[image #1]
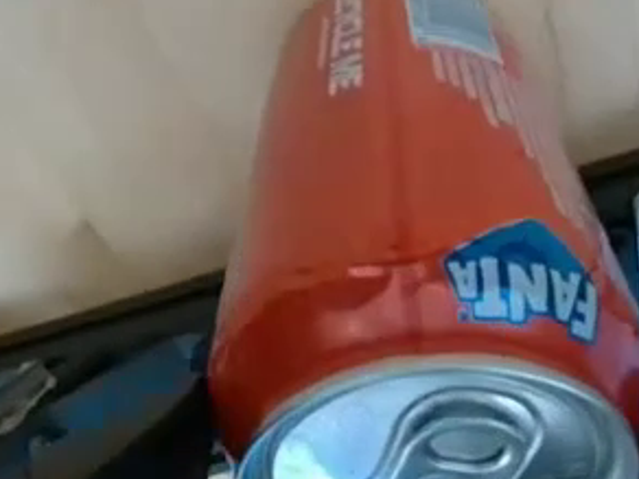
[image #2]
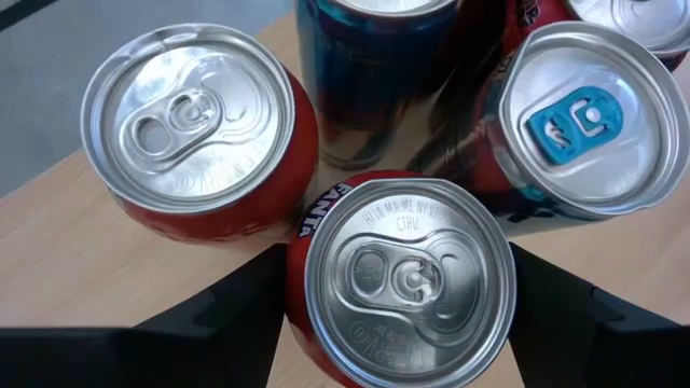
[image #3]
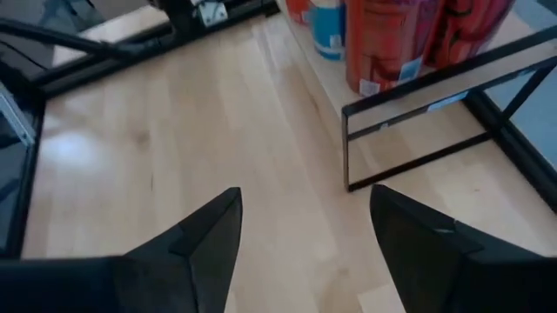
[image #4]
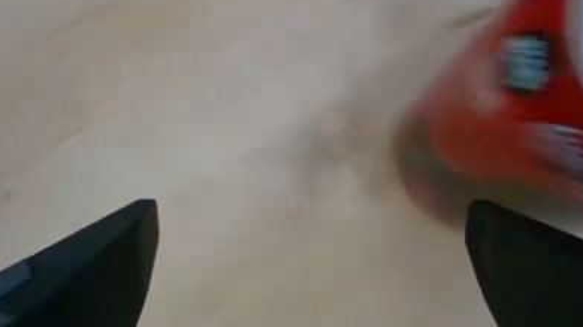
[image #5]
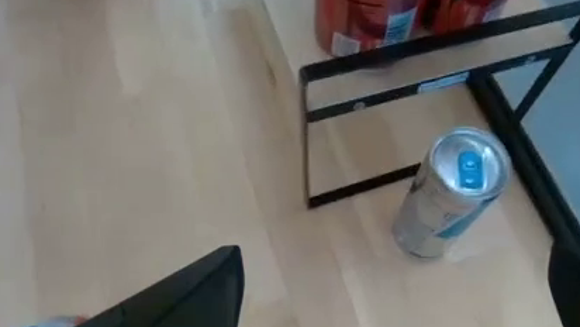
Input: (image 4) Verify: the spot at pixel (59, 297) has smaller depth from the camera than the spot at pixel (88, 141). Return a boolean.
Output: True
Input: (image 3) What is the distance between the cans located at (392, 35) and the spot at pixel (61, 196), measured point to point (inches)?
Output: 22.0
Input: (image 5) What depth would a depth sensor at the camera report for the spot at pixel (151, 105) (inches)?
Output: 18.5
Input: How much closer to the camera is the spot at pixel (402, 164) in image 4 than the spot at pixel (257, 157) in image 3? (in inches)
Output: 9.0
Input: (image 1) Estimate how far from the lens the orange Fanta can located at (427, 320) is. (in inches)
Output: 3.2
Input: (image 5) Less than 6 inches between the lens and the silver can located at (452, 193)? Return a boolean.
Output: False
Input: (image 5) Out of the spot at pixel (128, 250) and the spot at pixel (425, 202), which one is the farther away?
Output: spot at pixel (128, 250)
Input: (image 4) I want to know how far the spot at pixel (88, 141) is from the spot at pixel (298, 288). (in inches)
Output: 4.3
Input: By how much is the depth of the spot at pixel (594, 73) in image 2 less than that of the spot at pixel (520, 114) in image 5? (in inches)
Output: 12.4
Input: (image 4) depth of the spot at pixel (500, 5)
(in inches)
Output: 8.5
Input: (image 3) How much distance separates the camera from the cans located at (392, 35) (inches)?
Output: 7.6
